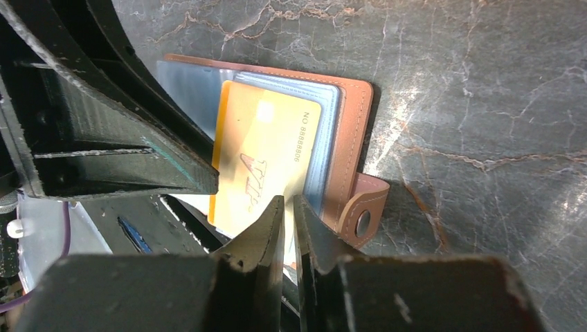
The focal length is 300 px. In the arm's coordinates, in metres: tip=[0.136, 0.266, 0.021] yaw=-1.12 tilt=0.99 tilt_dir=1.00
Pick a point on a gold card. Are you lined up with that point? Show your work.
Gold card: at (268, 119)
Spot straight below the gripper: (305, 197)
Offset right in the picture ≈ -0.010 m
Offset up in the picture ≈ 0.041 m
Picture right, in the arm's axes = (cos(yaw), sin(yaw)) = (cos(-1.12), sin(-1.12)) = (0.436, -0.900)
Picture up, in the arm's axes = (-sin(yaw), cos(yaw)) = (0.900, 0.436)
Move = offset right * picture right + offset up * picture up = -0.010 * (0.436, -0.900) + 0.041 * (0.900, 0.436) = (0.033, 0.027) m
Goal = tip + move = (0.136, 0.266) + (0.033, 0.027) = (0.169, 0.293) m
Distance to move = sqrt(0.033^2 + 0.027^2) = 0.043 m
Lined up (within 0.02 m)? 0.043 >= 0.02, so no
